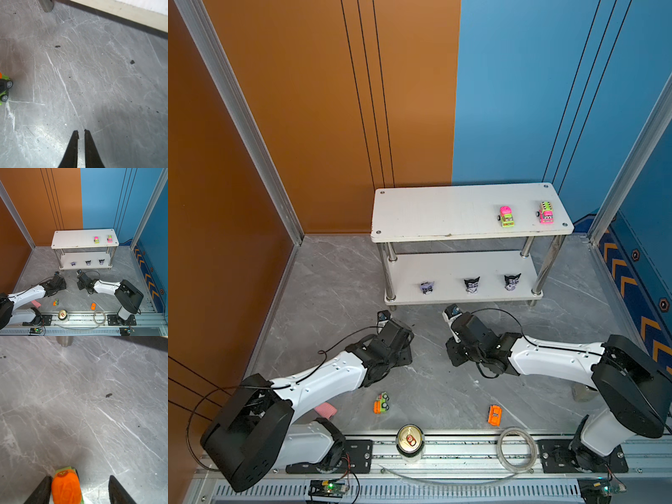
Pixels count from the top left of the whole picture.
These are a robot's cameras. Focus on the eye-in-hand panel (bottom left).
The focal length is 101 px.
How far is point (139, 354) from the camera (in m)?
0.159
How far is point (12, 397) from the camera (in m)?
0.117
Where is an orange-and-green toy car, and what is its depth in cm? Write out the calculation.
Location: (66, 491)
Edge pixels: (52, 496), (81, 489)
Apparent size = sqrt((81 - 52)^2 + (496 - 489)^2) = 30 px
Actual size: about 2.4 cm
Depth = focal length * actual size / apparent size = 101 * 2.4 / 30 = 8.1 cm
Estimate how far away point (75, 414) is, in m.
0.130
